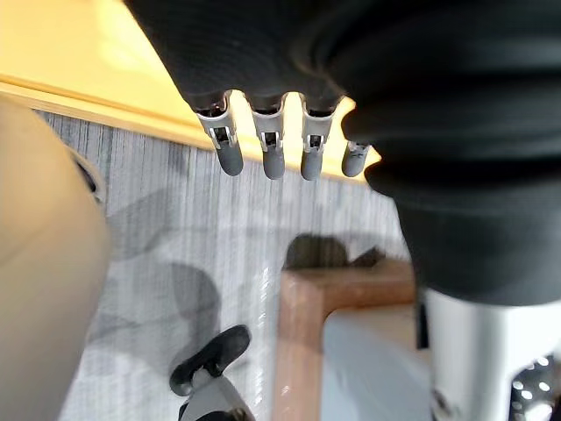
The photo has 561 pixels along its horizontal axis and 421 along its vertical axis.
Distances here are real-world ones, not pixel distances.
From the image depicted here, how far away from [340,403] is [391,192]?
49.7 centimetres

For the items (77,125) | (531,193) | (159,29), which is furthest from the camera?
(77,125)

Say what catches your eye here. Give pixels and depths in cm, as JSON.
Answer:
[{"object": "brown board", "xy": [307, 298], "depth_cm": 56.6}]

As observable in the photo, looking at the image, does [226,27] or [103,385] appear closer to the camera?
[226,27]

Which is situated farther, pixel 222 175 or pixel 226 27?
pixel 222 175

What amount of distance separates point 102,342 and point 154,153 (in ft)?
1.224

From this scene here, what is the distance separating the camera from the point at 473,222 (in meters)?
0.051

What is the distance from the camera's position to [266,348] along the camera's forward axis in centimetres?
64.4

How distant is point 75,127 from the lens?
457 mm

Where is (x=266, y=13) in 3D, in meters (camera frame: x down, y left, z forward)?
(-0.044, 0.005, 0.057)

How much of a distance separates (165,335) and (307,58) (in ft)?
2.008

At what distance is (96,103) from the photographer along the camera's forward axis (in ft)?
1.017

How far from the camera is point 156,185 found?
52.5 cm

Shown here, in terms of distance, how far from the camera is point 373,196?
2.628ft

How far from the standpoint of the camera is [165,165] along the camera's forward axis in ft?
1.737

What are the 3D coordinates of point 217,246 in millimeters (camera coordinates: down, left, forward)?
(62, 157, 585)

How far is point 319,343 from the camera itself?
520mm
